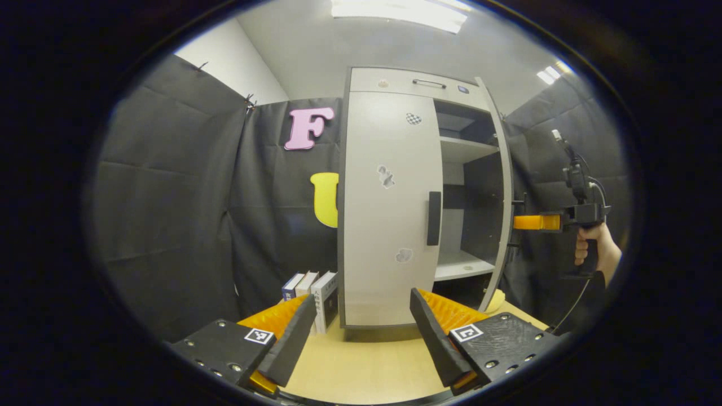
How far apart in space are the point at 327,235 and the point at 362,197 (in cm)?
56.1

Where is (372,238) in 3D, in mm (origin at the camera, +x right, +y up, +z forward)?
(33, -95, 456)

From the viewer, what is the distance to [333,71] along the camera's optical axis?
177.9cm

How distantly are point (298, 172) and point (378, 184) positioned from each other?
650mm

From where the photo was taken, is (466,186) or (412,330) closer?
(412,330)

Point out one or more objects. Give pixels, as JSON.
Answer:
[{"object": "table", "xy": [361, 361]}]

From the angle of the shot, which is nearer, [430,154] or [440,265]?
[430,154]

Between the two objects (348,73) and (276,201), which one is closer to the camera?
(348,73)

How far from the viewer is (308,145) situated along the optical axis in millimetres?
971

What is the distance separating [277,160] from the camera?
0.948 m

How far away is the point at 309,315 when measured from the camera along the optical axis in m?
0.119

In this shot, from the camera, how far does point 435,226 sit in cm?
41.4

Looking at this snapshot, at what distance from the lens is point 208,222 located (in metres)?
0.674

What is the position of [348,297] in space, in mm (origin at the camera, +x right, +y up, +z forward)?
(-33, -303, 467)

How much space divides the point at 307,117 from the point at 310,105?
5.45 inches

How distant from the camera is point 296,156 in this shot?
0.955 meters

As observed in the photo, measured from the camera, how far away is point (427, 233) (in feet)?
1.478

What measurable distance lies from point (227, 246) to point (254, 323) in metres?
0.977
